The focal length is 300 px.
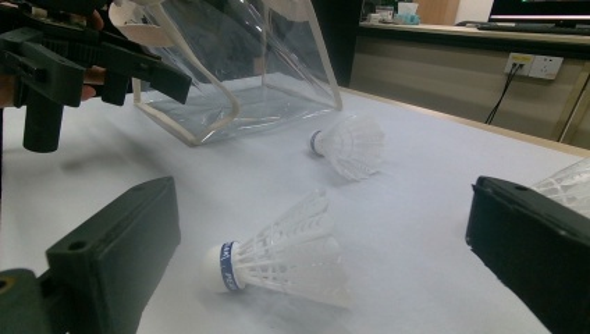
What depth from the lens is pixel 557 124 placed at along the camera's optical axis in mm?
1064

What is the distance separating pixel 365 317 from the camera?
0.157 meters

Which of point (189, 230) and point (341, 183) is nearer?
point (189, 230)

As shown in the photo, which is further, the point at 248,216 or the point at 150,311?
the point at 248,216

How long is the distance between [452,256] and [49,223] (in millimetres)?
284

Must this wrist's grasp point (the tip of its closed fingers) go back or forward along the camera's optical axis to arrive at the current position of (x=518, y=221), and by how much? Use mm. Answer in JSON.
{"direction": "back", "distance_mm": 45}

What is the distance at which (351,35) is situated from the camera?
1236 millimetres

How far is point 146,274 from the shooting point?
0.068 m

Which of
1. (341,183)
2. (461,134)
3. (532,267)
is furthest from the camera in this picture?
(461,134)

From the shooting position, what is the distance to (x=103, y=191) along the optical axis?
258mm

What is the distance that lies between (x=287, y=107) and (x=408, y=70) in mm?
1123

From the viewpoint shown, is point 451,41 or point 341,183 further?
point 451,41

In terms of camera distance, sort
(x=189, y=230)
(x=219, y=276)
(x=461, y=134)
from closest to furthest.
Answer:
(x=219, y=276) < (x=189, y=230) < (x=461, y=134)

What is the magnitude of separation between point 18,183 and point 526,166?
1.620ft

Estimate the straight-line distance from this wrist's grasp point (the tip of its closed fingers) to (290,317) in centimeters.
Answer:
8.5

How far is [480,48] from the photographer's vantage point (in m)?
1.158

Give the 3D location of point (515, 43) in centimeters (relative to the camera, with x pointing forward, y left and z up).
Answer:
(107.7, -79.4, 44.1)

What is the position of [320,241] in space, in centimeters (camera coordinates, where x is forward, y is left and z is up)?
(13.8, -1.2, -3.4)

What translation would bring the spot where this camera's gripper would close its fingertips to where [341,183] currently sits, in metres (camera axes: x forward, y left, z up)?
(0.166, -0.035, -0.009)

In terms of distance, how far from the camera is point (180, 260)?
189mm

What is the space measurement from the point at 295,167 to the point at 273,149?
1.89 inches

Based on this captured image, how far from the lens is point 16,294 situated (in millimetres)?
45

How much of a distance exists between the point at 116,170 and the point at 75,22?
0.129 meters

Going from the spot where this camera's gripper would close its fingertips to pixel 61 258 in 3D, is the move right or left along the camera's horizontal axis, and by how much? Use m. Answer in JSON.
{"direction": "left", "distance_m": 0.047}

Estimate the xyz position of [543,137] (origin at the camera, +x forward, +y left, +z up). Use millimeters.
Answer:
(1098, -912, 108)

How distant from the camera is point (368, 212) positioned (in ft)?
0.783

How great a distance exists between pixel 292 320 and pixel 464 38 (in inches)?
53.75
